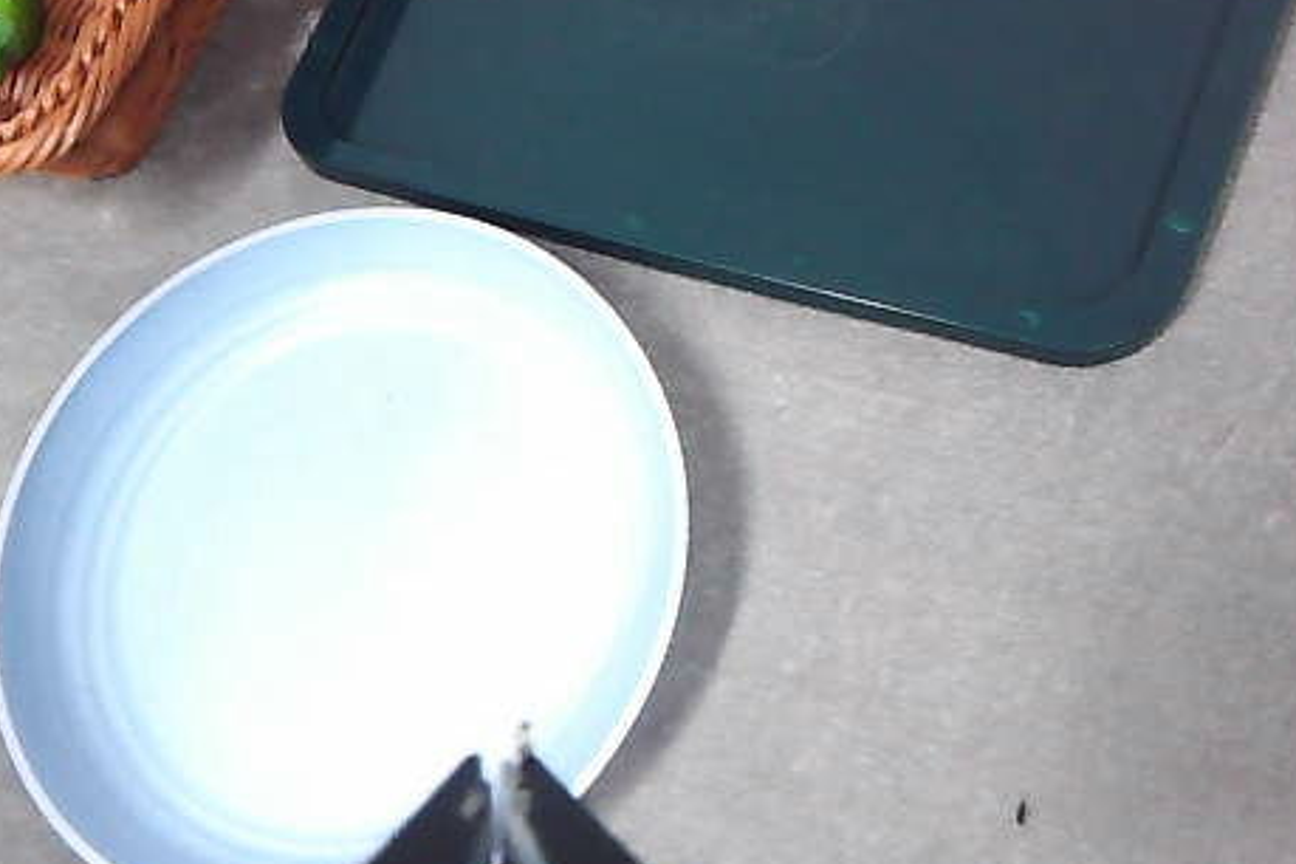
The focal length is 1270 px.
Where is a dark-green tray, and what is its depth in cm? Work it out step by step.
Position in the image: (820, 80)
Opposite edges: (283, 117), (1255, 117)
Apparent size = 1255 − 283 = 972 px
Real size ≈ 26.9 cm
Distance = focal length × real size / apparent size = 1270 × 26.9 / 972 = 35.1 cm
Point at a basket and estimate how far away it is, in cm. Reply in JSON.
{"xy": [105, 9], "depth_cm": 35.6}
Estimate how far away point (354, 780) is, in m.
0.337
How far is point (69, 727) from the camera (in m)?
0.357
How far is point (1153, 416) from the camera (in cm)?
30.6
